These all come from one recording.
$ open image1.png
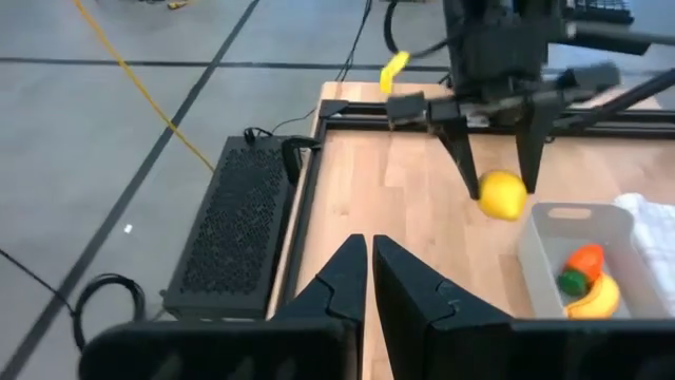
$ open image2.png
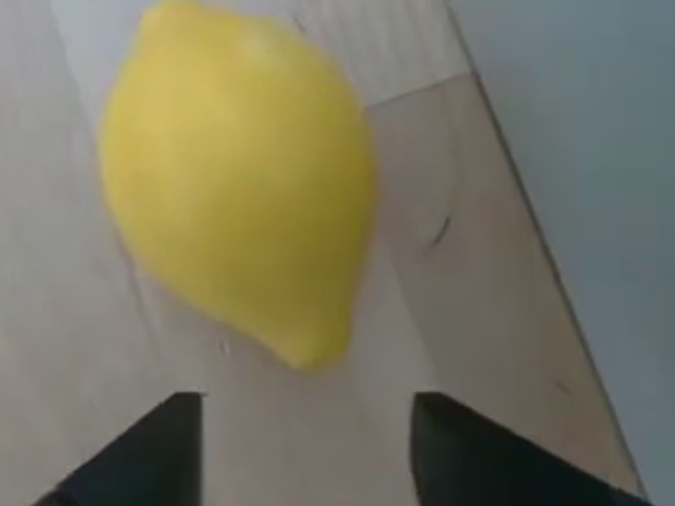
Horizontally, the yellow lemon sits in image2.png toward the left.
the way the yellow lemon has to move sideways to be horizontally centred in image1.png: left.
